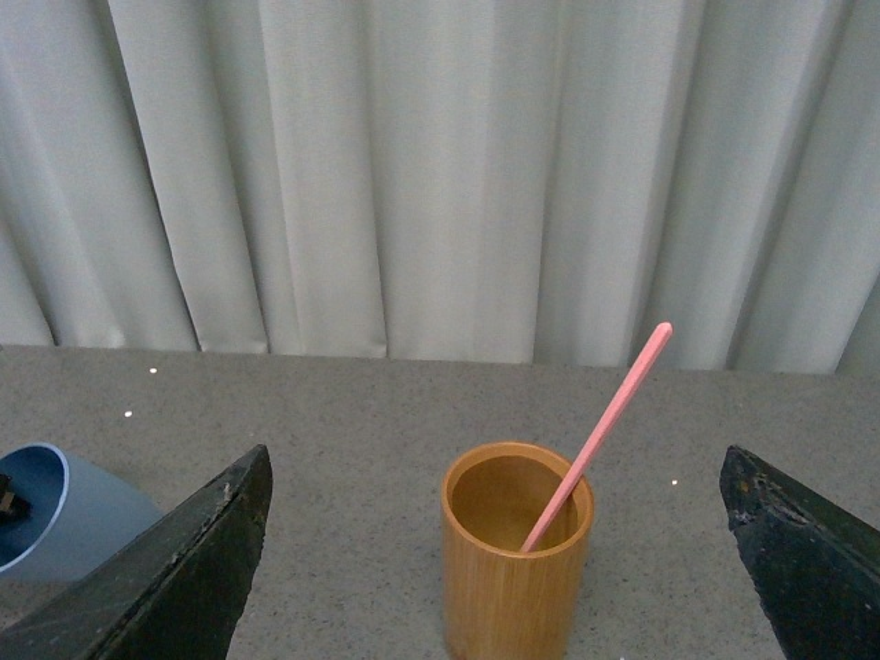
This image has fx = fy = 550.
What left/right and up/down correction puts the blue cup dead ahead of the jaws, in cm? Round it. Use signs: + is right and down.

(-23, 19)

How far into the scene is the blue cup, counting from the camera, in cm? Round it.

34

